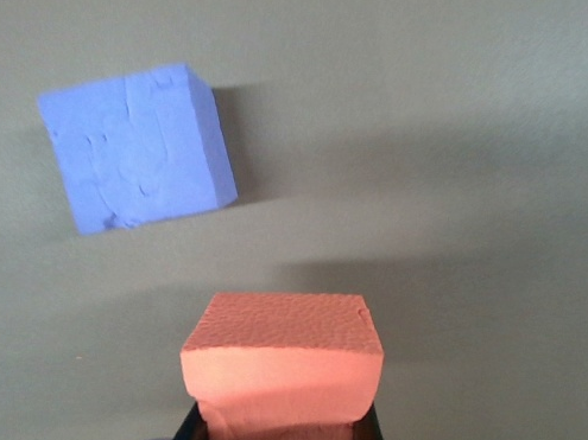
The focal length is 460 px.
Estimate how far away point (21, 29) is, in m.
0.229
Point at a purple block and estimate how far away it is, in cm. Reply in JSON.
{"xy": [137, 139], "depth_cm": 18.7}
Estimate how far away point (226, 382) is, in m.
0.132
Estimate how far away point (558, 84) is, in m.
0.241
